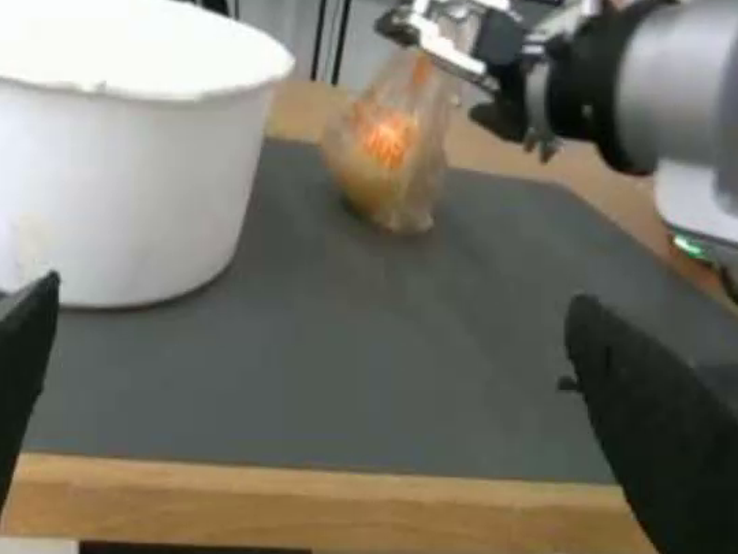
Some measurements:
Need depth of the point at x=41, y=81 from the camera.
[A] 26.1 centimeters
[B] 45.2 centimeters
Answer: A
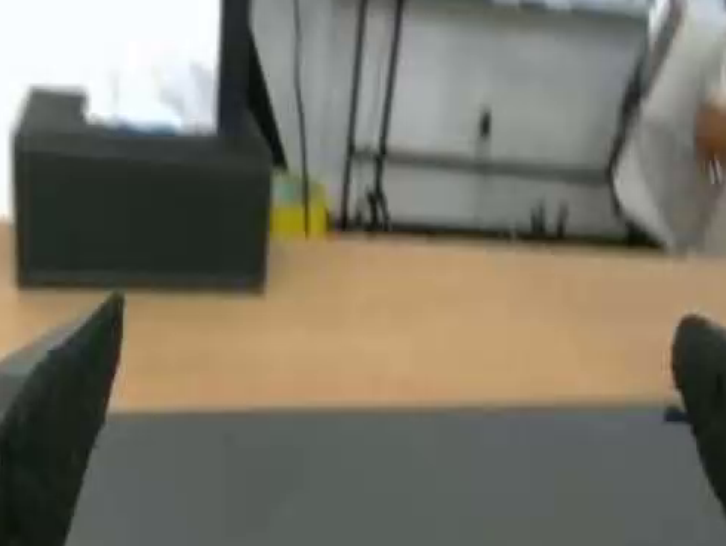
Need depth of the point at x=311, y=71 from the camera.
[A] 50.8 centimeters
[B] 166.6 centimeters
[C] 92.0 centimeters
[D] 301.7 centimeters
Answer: D
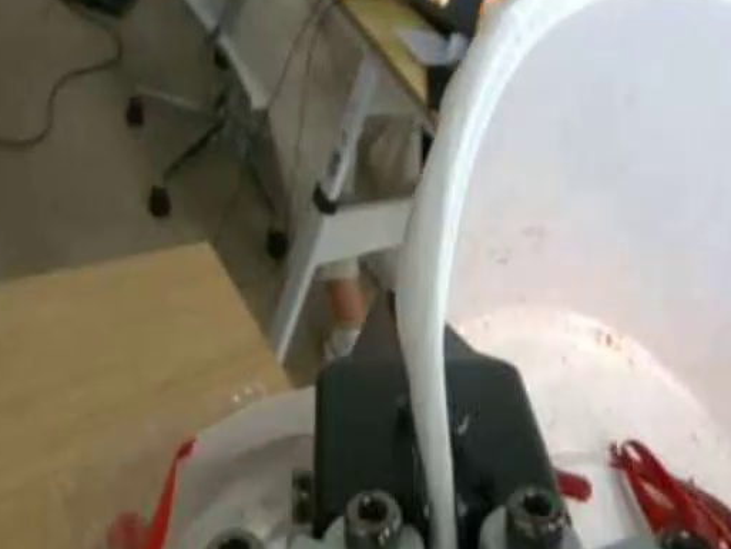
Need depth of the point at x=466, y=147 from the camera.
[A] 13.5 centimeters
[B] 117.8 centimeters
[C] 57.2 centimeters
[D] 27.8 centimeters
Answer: A
